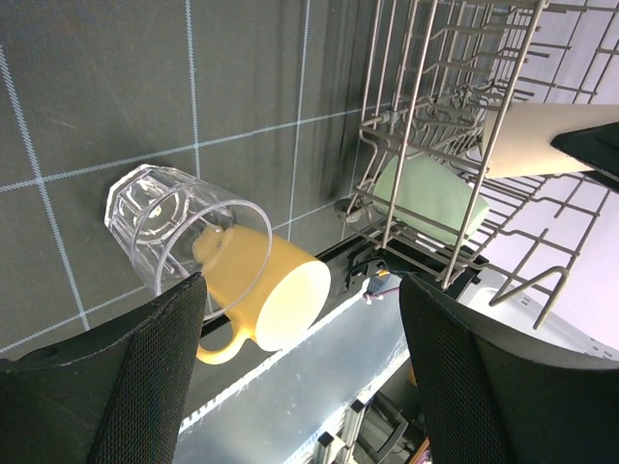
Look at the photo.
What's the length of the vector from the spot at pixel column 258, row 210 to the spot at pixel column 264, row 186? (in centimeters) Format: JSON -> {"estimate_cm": 12.9}
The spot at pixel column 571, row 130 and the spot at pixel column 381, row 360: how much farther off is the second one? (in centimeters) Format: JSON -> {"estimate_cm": 54.4}
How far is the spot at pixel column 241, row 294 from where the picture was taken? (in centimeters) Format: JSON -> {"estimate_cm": 26.4}
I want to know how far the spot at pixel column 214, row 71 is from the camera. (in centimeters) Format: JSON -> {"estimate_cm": 26.8}
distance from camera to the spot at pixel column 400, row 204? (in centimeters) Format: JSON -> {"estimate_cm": 39.1}
